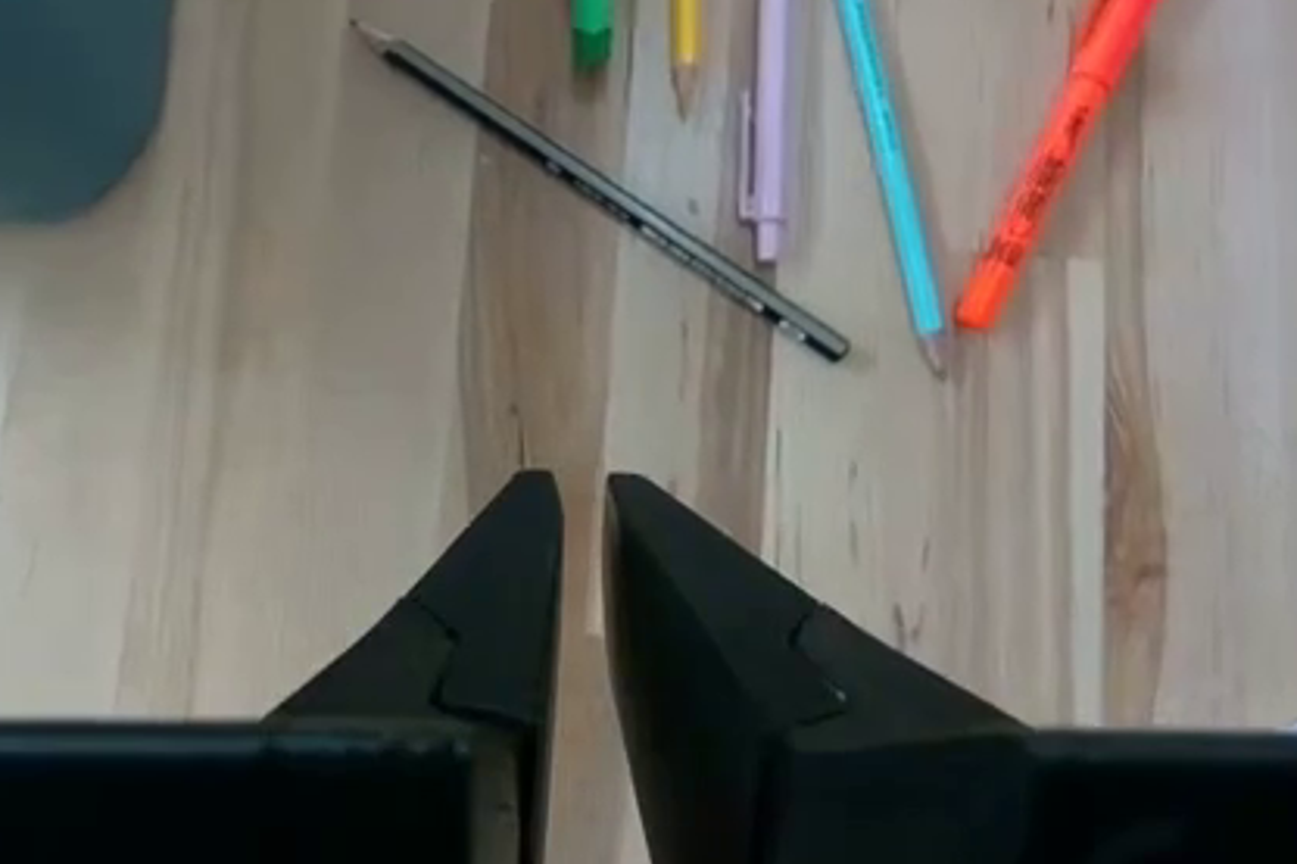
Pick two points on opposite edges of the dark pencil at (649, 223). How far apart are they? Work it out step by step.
Actual size ≈ 17.5 cm
Edges: (352, 24), (847, 356)
Size in the image = sqrt((847 - 352)^2 + (356 - 24)^2) = 596 px
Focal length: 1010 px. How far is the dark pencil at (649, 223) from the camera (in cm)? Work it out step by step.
Distance from the camera = focal length * actual size / size in the image = 1010 * 17.5 / 596 = 29.7 cm
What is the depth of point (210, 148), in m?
0.308
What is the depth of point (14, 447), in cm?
30.2
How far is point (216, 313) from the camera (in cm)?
30.1
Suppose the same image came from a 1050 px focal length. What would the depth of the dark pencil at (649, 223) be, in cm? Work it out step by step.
Distance from the camera = focal length * actual size / size in the image = 1050 * 17.5 / 596 = 30.8 cm
